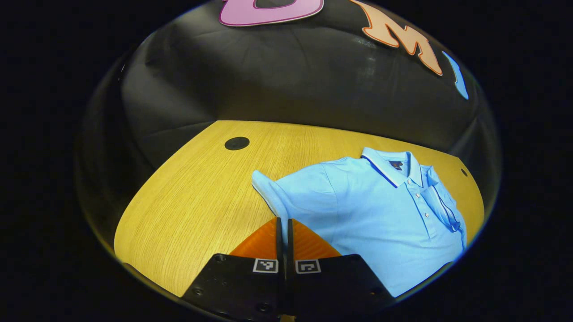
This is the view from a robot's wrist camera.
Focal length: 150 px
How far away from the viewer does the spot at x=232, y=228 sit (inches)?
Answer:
5.3 in
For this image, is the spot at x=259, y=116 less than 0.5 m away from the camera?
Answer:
yes
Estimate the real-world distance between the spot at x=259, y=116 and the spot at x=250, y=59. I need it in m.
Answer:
0.180 m
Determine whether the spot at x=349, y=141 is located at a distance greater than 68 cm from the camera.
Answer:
no
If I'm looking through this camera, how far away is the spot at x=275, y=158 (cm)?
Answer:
24.8 cm
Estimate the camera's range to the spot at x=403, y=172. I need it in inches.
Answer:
8.8 in
